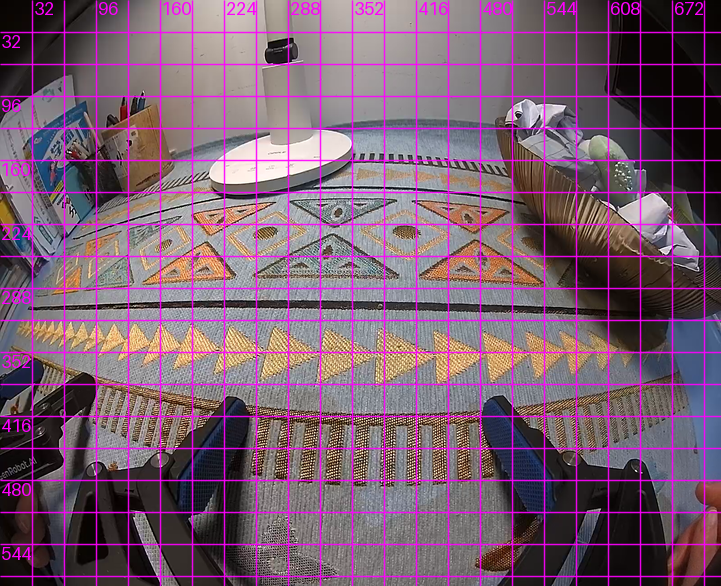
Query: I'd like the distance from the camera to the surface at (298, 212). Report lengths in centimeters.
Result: 19.9 cm from the camera.
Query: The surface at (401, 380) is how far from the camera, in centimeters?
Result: Roughly 12.0 cm from the viewpoint.
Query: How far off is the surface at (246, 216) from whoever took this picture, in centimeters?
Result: It's 20.0 cm away.
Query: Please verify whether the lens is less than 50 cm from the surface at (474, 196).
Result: Yep.
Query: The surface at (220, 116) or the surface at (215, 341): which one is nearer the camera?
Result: The surface at (215, 341) is closer.
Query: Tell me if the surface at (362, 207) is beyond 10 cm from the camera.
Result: Yep.
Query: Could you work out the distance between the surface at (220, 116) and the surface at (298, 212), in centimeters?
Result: 27.3 cm or so.
